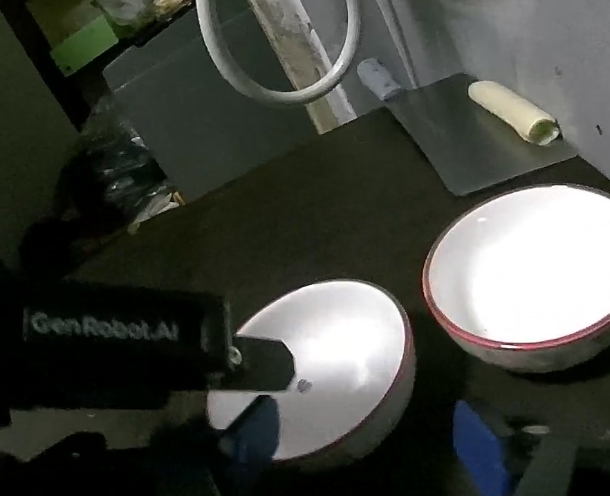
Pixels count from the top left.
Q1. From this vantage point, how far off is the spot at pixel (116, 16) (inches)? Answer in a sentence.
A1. From where the picture was taken, the spot at pixel (116, 16) is about 63.0 inches away.

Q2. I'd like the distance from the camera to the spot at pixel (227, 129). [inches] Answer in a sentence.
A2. The z-distance from the camera to the spot at pixel (227, 129) is 42.5 inches.

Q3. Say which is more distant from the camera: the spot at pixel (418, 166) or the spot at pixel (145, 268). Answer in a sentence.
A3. Of the spot at pixel (418, 166) and the spot at pixel (145, 268), the one with the larger depth is the spot at pixel (145, 268).

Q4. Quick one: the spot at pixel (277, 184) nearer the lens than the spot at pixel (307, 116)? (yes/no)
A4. Yes

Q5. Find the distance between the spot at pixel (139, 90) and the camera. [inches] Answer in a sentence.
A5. The spot at pixel (139, 90) lies at roughly 39.5 inches from the camera.

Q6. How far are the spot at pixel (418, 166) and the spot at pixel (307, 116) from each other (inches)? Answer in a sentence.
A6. The segment joining the spot at pixel (418, 166) and the spot at pixel (307, 116) has a length of 31.2 inches.

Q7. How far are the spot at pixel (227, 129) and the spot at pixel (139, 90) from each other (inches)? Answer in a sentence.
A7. The vector from the spot at pixel (227, 129) to the spot at pixel (139, 90) has a length of 8.4 inches.

